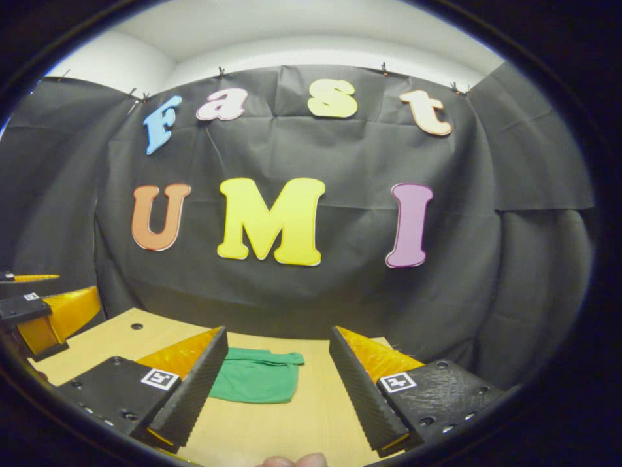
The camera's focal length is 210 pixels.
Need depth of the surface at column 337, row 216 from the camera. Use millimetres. about 660 millimeters
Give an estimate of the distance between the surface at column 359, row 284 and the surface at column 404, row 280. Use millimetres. about 168 millimeters
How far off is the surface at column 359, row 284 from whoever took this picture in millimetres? about 659 millimeters
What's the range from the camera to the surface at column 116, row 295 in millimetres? about 639 millimeters
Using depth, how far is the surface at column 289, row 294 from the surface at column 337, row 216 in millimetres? about 322 millimeters
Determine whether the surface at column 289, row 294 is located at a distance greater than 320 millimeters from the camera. yes
